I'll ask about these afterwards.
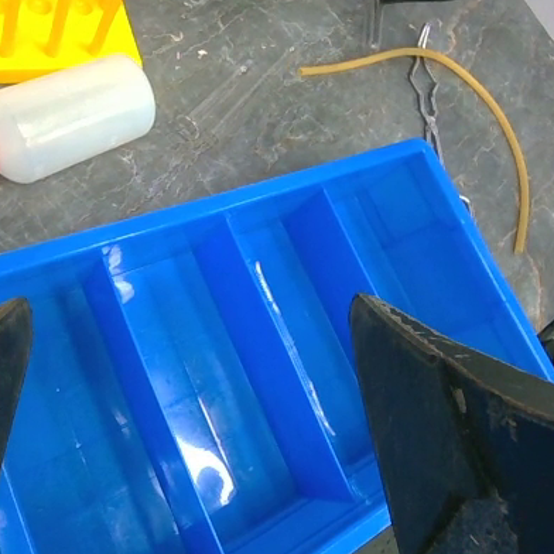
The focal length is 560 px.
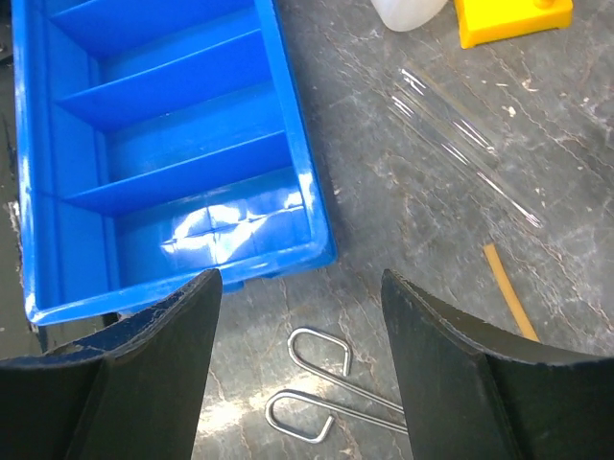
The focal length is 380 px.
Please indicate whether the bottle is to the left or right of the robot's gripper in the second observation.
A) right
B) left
A
